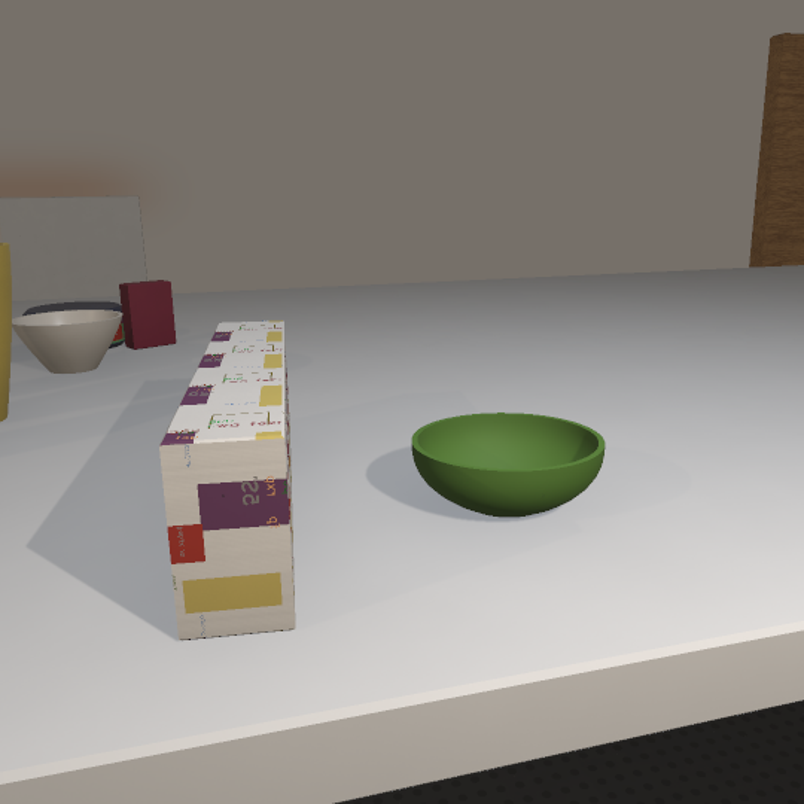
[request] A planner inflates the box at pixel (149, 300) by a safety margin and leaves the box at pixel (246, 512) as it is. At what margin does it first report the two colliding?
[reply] 0.292 meters.
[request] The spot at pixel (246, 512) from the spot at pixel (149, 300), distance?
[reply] 0.516 meters.
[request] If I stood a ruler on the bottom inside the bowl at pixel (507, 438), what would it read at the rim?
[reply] 0.026 meters.
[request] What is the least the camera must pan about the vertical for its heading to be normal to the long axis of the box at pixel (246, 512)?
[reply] 82 degrees.
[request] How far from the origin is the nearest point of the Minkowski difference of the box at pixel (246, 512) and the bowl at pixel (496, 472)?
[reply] 0.052 meters.
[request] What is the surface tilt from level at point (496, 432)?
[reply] 73 degrees.
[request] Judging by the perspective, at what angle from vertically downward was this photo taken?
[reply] 75 degrees.
